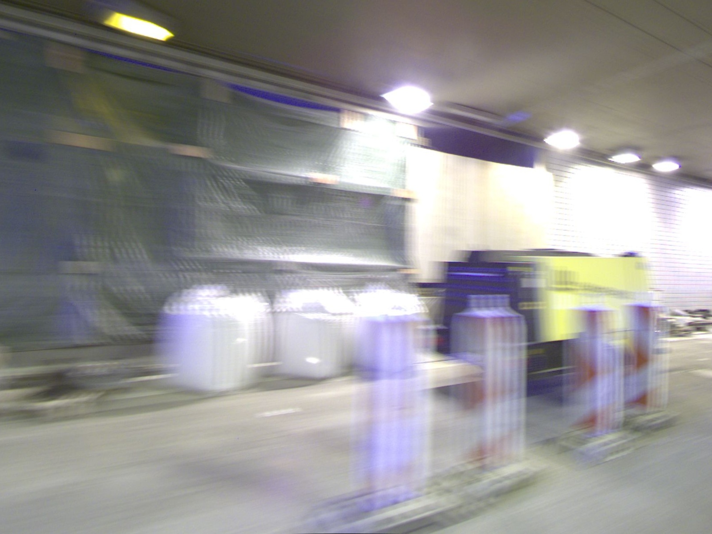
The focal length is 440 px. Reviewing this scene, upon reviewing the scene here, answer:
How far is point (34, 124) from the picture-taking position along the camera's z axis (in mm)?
5375

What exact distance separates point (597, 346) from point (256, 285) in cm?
473

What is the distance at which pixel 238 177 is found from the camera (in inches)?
266

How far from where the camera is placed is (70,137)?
5577 mm

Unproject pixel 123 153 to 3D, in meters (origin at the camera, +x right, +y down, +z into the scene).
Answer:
(-3.15, -1.48, 5.93)

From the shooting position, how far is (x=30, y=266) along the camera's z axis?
5.32m

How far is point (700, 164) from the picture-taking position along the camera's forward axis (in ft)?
41.4

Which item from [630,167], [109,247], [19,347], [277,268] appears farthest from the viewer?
[630,167]

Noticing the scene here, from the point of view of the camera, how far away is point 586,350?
12.6 feet

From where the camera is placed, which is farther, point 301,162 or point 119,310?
point 301,162

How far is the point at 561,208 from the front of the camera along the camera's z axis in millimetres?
10868

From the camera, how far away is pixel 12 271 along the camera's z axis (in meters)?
5.25

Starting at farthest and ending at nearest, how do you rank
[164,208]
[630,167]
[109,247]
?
[630,167] > [164,208] > [109,247]

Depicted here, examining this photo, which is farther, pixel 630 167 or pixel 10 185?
pixel 630 167

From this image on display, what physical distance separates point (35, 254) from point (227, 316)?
8.62ft

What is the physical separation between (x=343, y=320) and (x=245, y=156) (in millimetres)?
2942

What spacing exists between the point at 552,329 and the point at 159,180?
547cm

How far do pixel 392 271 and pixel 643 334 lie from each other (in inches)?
174

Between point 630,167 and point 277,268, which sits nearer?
point 277,268

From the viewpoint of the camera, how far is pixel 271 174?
7.00 meters

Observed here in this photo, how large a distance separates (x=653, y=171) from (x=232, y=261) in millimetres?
12554

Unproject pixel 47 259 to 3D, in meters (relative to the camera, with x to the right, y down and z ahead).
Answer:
(-3.86, -0.09, 5.42)

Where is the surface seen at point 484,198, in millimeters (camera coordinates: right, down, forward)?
(2753, -1404, 9406)
